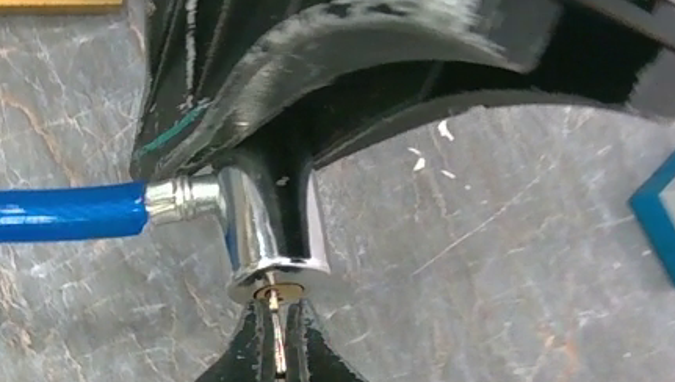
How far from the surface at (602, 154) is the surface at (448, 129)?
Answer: 111 millimetres
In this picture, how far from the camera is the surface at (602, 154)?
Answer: 402 millimetres
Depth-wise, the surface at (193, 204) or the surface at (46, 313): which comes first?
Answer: The surface at (193, 204)
